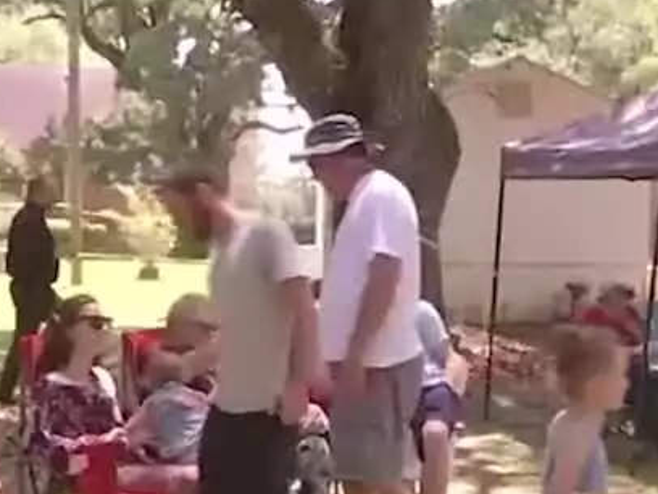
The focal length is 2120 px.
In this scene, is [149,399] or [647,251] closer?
[149,399]

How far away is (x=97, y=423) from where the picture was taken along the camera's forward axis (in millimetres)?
7285

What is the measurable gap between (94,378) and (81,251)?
27.1 meters

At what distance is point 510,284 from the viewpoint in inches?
884

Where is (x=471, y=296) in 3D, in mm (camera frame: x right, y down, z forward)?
(1485, 511, 22199)

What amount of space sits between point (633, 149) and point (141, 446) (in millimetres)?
4604

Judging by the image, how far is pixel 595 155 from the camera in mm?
11125

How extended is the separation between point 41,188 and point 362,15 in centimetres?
212

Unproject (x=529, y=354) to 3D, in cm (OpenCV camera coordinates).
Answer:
(161, 86, 1706)

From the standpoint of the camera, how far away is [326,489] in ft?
23.0

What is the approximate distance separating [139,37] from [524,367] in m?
24.5

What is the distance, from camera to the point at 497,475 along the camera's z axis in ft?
34.0

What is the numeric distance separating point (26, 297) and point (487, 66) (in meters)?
12.1

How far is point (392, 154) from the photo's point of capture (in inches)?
489

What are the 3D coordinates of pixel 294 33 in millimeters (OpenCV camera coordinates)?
(-198, -1263, 12759)

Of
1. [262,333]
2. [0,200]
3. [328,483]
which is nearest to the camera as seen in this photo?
[262,333]

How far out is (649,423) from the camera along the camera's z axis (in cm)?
1102

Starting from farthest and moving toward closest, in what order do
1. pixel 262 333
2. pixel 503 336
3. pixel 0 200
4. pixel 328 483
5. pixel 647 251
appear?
pixel 0 200
pixel 647 251
pixel 503 336
pixel 328 483
pixel 262 333

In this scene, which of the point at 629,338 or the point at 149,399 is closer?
the point at 149,399

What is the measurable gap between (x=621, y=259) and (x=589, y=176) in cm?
1202

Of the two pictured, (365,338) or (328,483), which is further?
(328,483)

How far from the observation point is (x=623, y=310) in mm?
11418

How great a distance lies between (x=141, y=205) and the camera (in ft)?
137
